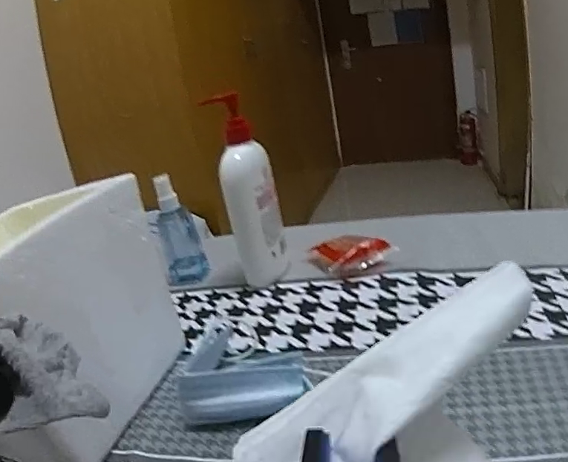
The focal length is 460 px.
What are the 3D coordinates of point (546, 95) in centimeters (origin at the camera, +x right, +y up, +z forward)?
(102.1, 60.5, 157.7)

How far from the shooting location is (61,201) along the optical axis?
36.6cm

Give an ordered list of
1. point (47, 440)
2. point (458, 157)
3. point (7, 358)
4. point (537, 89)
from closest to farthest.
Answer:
point (7, 358) < point (47, 440) < point (537, 89) < point (458, 157)

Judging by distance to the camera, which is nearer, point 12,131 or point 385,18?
point 12,131

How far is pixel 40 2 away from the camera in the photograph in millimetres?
1459

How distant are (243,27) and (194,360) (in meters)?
2.02

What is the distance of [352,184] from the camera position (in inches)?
137.77

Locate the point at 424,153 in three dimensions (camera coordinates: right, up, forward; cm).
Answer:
(120.0, 71.2, 383.9)

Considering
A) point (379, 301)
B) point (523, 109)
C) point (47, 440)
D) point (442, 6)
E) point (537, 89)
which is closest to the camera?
point (47, 440)

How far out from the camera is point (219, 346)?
1.135 ft

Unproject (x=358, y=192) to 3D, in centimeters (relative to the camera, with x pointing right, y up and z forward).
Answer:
(53.3, 29.1, 329.9)

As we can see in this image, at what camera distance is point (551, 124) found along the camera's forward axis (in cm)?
156.4

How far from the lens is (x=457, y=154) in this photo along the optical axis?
3.73 meters

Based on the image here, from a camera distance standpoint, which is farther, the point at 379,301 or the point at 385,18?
the point at 385,18

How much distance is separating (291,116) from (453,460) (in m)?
2.67

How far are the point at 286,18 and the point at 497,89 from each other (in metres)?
1.38

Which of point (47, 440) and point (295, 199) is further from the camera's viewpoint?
point (295, 199)

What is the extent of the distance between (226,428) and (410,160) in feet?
12.65

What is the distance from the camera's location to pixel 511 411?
0.24 metres

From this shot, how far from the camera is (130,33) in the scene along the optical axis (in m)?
1.44

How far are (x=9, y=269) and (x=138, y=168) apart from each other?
1.49 m

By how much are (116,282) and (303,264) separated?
0.23 m

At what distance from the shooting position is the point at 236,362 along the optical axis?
0.36m
